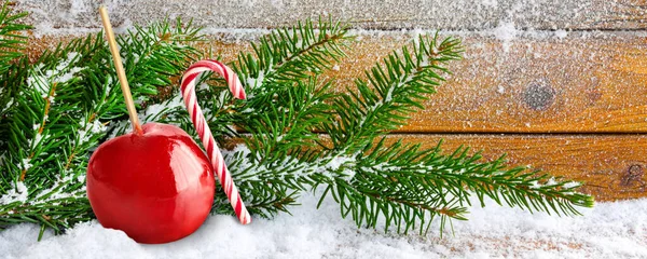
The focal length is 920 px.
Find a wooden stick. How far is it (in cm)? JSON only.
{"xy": [120, 71], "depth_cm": 55.0}
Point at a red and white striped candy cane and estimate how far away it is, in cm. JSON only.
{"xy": [207, 132], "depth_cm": 59.6}
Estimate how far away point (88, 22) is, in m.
0.70
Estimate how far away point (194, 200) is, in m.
0.57
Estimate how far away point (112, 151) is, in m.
0.55
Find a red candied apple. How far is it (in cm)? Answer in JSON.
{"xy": [151, 183], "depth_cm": 54.9}
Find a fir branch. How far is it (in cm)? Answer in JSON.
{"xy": [390, 92], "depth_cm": 63.3}
